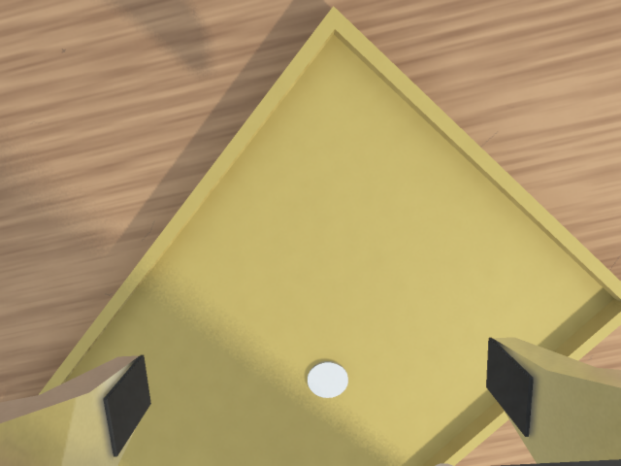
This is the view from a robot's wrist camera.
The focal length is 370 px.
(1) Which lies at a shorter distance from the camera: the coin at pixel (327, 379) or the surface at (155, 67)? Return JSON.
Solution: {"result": "surface at (155, 67)"}
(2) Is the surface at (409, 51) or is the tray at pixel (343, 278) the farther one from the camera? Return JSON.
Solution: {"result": "tray at pixel (343, 278)"}
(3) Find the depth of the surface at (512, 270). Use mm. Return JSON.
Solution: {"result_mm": 197}
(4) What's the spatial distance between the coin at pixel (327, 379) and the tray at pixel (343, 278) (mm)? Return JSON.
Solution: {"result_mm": 62}
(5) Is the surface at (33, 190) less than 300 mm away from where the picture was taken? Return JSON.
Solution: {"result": true}
